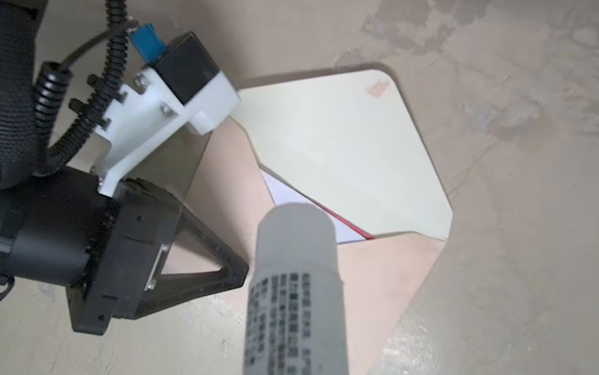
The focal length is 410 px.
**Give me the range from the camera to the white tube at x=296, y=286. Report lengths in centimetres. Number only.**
9.4

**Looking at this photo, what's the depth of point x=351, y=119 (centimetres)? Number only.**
25.6

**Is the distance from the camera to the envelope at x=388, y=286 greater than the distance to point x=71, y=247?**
yep

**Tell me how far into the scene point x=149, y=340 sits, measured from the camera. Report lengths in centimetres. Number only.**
31.0

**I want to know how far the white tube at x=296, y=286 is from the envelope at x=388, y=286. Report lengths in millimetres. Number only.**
187

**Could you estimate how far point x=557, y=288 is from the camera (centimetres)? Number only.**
25.1

